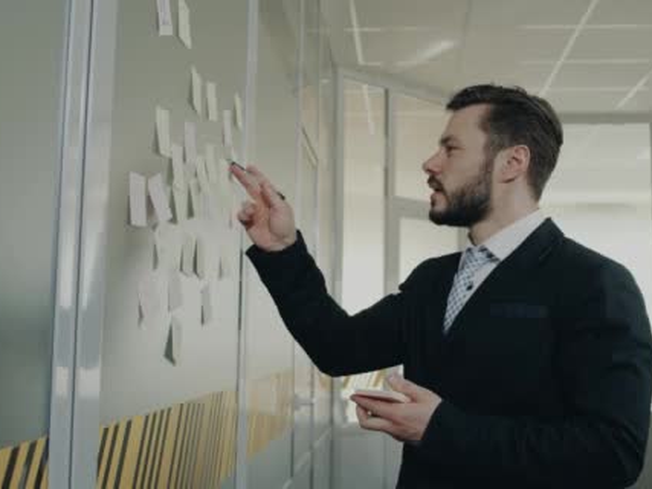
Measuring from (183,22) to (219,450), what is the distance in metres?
0.91

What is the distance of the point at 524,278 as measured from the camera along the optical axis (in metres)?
1.37

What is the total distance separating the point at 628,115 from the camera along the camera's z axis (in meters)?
6.88

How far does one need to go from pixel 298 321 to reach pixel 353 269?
394 cm

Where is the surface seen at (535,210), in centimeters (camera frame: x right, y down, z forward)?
(41, -7, 162)

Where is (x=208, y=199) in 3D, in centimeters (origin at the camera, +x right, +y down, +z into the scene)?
(-23, -9, 160)

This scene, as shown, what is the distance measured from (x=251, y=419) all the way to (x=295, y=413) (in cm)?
118

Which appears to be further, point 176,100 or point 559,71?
point 559,71

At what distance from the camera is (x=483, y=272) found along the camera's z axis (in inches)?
58.7

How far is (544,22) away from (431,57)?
2.89 feet

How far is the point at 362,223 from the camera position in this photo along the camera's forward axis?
222 inches

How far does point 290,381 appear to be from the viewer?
323 cm

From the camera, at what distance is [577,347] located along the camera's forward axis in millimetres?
1258

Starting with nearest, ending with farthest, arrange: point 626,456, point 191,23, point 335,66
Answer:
point 626,456, point 191,23, point 335,66

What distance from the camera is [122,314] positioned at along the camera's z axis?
1.13 m

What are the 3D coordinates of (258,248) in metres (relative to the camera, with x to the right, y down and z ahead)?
(-0.13, 0.01, 1.54)

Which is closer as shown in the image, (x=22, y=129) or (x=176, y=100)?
(x=22, y=129)

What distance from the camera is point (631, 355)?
1.22 m

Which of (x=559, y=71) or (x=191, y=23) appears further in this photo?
(x=559, y=71)

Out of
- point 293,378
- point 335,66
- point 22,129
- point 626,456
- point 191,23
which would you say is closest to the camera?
point 22,129

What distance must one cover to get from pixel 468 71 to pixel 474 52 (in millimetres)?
413

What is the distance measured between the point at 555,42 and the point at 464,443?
4.38 metres

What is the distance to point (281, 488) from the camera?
287 cm
